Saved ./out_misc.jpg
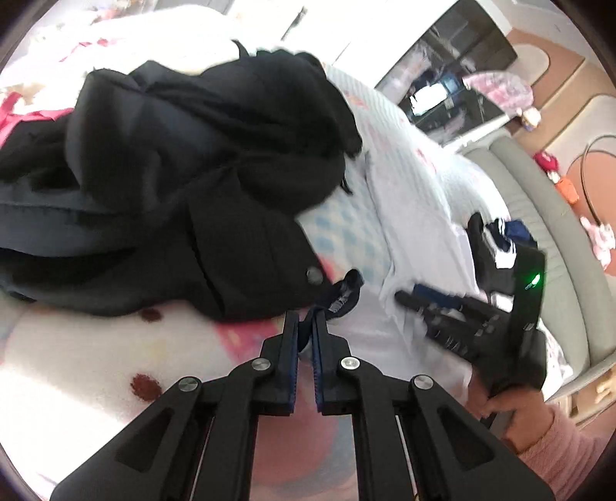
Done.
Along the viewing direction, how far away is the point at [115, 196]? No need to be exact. 101 millimetres.
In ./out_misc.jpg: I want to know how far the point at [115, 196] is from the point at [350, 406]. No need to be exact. 152 millimetres.
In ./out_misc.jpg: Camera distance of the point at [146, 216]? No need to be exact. 124 millimetres.
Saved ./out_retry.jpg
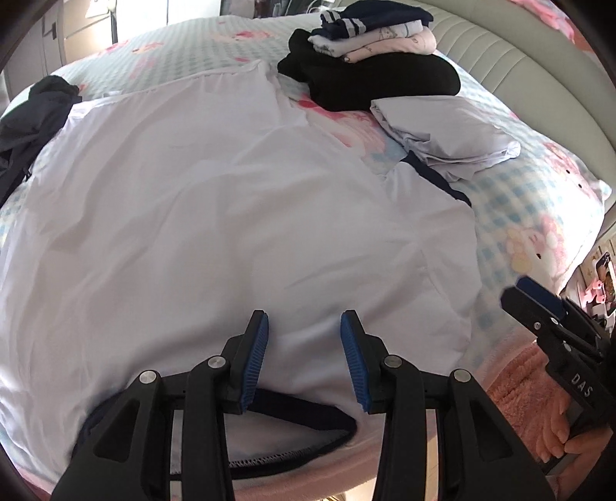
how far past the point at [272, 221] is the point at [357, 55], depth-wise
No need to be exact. 103 millimetres.
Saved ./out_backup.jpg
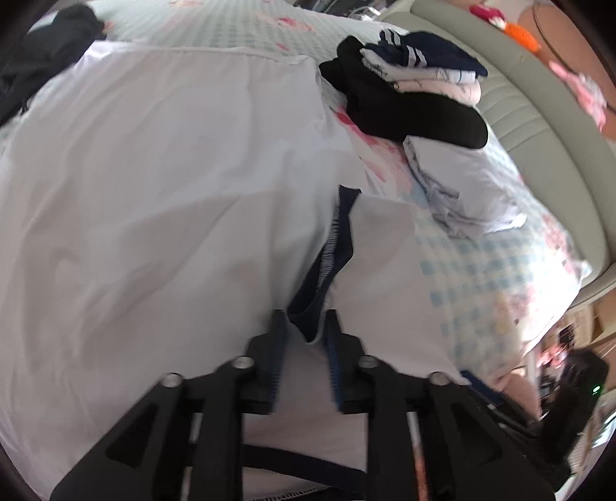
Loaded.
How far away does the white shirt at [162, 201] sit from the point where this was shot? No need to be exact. 117 millimetres.
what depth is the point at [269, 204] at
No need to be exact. 142 millimetres.
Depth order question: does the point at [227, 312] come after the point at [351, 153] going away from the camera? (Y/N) N.
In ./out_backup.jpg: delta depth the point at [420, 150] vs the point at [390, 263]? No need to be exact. 107 millimetres.
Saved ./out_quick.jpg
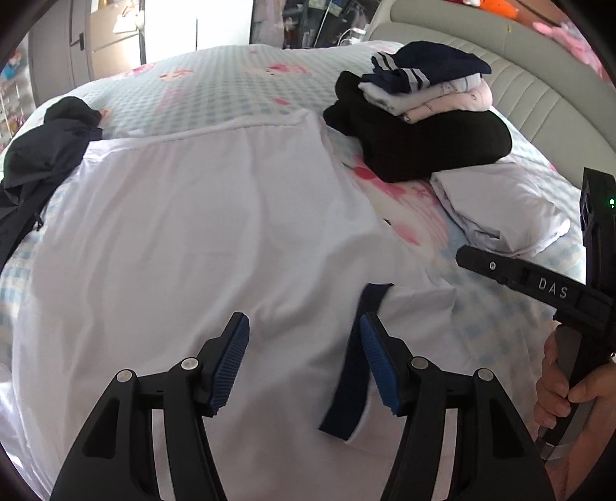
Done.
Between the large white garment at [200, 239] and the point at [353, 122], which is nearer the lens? The large white garment at [200, 239].
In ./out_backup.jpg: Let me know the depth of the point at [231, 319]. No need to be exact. 108 millimetres.
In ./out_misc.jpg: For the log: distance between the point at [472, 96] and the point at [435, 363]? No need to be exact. 2494 millimetres.
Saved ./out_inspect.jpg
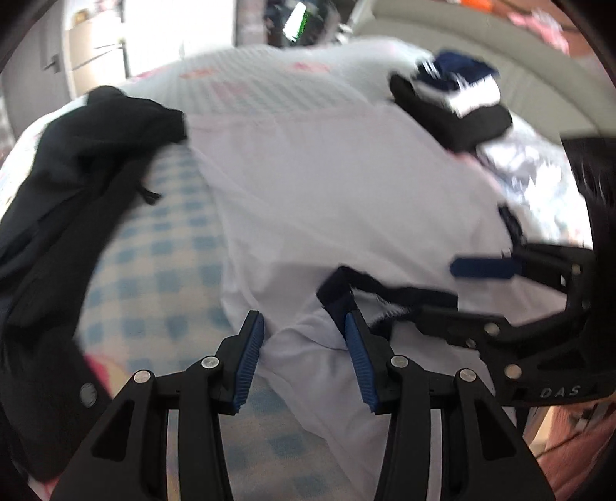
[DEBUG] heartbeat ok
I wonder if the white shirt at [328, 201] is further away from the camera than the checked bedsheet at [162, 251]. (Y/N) Y.
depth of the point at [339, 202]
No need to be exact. 187 millimetres.
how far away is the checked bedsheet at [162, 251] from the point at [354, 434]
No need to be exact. 154 millimetres.
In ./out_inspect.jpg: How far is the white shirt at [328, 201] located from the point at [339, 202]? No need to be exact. 10 millimetres.
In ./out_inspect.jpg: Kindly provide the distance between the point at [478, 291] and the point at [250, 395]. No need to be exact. 169 millimetres.
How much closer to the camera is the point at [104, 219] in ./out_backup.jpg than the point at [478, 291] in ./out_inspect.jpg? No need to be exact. 45 millimetres.
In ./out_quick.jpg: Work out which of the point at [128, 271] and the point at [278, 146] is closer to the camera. The point at [128, 271].
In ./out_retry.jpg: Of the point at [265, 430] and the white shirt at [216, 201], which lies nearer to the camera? The point at [265, 430].
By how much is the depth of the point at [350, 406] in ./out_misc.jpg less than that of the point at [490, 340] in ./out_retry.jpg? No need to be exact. 79 millimetres.
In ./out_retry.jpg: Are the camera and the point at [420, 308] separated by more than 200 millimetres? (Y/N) N.
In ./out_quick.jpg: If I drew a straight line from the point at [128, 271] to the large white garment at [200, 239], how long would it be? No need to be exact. 65 millimetres.
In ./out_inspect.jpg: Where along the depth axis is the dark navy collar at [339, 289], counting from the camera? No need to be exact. 126 millimetres.
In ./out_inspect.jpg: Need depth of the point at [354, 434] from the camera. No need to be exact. 88 millimetres.
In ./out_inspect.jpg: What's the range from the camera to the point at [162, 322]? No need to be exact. 110 millimetres.
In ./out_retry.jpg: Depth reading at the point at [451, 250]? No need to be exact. 175 millimetres.
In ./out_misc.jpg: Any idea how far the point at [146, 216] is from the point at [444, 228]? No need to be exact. 578 millimetres.
